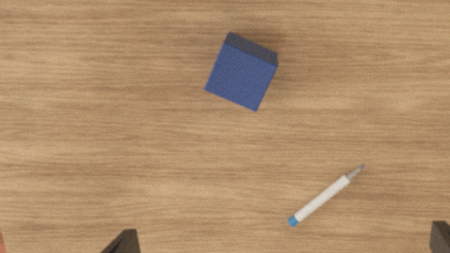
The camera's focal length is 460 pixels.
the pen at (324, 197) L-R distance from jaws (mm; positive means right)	+39
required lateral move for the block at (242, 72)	left
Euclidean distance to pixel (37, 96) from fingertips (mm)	347
